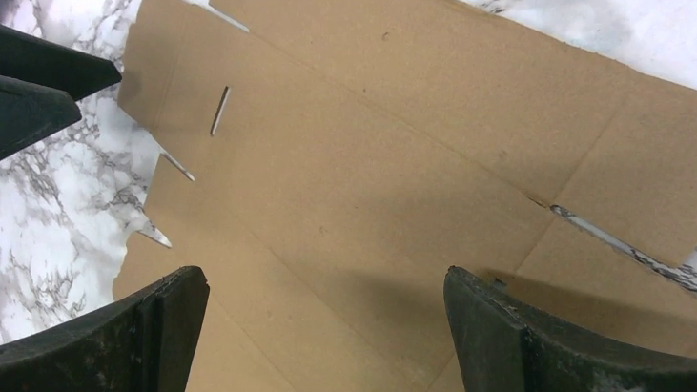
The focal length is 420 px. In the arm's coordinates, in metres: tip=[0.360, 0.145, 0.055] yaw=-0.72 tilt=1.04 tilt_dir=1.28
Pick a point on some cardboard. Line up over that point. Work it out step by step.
Cardboard: pixel (361, 189)
Where the gripper would land: (380, 267)
Error right in the picture ≈ -0.008 m
Error up in the picture ≈ 0.035 m
Picture right, in the arm's axes = (cos(yaw), sin(yaw)) = (cos(-0.72), sin(-0.72)) = (0.752, -0.659)
Picture up, in the arm's axes = (-sin(yaw), cos(yaw)) = (0.659, 0.752)
Move = error right × picture right + error up × picture up = -0.008 × (0.752, -0.659) + 0.035 × (0.659, 0.752) = (0.017, 0.032) m
Target = tip + move = (0.360, 0.145) + (0.017, 0.032) = (0.377, 0.177) m
Length of the move = √(0.017² + 0.032²) = 0.036 m
Lined up before the move (within 0.02 m)? 0.036 ≥ 0.02, so no
